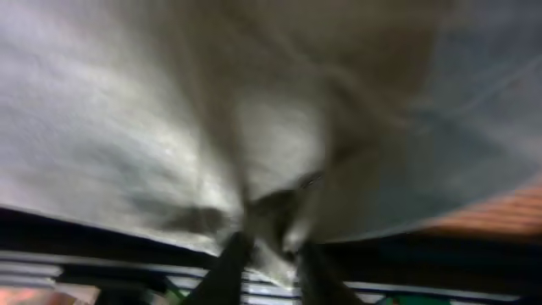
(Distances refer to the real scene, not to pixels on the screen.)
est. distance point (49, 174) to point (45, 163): 4 mm
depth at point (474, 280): 98 mm
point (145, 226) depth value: 92 mm
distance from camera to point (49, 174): 81 mm
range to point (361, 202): 87 mm
